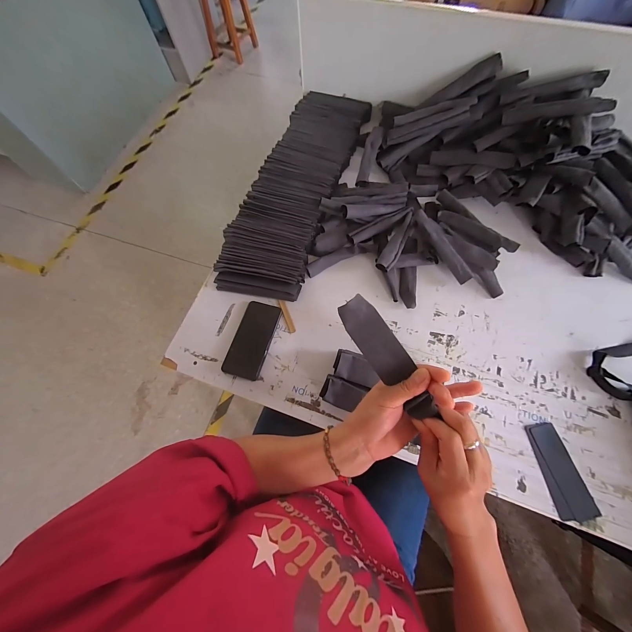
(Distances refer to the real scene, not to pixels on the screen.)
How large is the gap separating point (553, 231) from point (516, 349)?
29.4 centimetres

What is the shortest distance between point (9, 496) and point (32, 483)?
0.095 m

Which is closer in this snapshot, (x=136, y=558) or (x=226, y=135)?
(x=136, y=558)

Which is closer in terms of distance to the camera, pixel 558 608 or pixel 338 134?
pixel 338 134

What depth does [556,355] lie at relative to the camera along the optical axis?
54.5 cm

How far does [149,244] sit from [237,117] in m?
1.212

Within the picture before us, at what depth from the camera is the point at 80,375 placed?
4.691ft

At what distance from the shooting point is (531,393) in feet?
1.717

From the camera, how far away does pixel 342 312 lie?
1.058 ft

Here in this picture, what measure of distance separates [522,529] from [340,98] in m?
1.730

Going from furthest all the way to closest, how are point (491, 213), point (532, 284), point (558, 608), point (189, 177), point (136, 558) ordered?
point (189, 177), point (558, 608), point (491, 213), point (532, 284), point (136, 558)

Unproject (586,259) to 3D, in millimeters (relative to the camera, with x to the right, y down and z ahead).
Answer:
(607, -126, 597)

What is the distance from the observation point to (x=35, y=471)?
4.037 feet

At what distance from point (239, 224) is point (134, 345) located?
1262 mm

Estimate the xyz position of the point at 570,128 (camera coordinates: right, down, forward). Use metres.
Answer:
(0.521, -0.384, 0.544)

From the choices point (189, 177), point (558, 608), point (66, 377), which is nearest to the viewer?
point (558, 608)

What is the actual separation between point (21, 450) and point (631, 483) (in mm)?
2169

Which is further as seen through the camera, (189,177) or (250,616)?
(189,177)

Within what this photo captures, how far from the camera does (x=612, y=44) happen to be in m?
0.539

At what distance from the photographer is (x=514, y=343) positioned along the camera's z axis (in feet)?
1.852

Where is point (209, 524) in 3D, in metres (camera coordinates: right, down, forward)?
(-0.097, 0.191, 0.244)

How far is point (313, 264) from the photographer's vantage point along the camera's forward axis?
0.614m

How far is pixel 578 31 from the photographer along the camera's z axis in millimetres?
546
